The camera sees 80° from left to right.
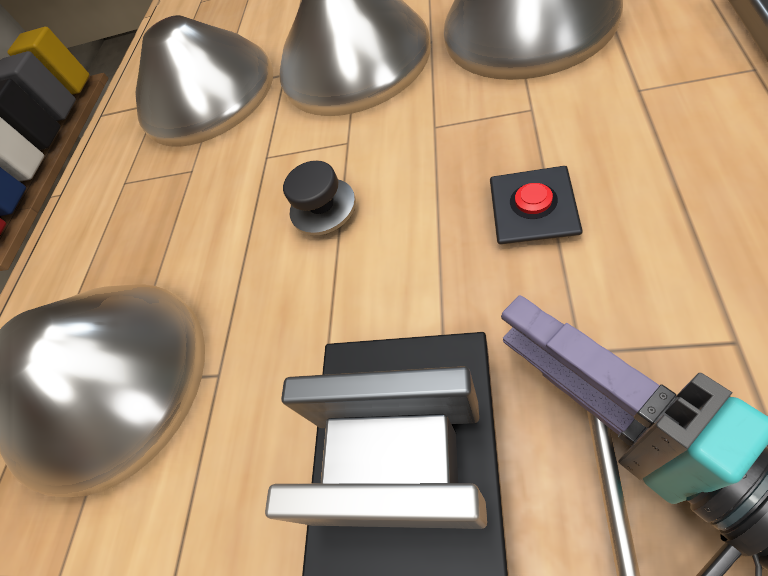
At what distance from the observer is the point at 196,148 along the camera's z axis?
75.8cm

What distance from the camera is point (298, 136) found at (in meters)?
0.707

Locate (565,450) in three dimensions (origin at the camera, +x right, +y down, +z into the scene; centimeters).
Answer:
(15.8, 14.2, 39.8)

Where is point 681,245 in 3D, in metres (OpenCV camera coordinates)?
(0.303, -0.043, 0.465)

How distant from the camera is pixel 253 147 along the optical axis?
72.1 centimetres

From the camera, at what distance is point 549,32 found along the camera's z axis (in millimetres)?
605

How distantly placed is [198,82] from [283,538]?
2.180 ft

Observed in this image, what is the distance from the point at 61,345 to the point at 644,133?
682mm

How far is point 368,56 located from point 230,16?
48.8cm

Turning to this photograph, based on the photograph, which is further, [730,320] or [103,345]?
[103,345]

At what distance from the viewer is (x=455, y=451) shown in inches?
13.54

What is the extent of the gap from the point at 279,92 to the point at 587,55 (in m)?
0.483

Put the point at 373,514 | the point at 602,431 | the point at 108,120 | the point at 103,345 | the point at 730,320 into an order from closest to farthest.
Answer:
the point at 373,514, the point at 602,431, the point at 730,320, the point at 103,345, the point at 108,120

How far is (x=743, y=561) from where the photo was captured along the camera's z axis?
0.333 meters

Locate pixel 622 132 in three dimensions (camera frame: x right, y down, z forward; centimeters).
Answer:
(29.0, -18.9, 55.5)

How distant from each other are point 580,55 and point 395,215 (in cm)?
34.1

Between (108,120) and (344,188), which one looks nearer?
(344,188)

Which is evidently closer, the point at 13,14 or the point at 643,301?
the point at 643,301

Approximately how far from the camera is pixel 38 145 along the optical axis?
171.2 cm

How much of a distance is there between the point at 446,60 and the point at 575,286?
0.437m

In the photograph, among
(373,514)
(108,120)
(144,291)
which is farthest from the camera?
(108,120)

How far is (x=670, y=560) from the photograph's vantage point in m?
0.344

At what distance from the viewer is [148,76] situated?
73.3 cm
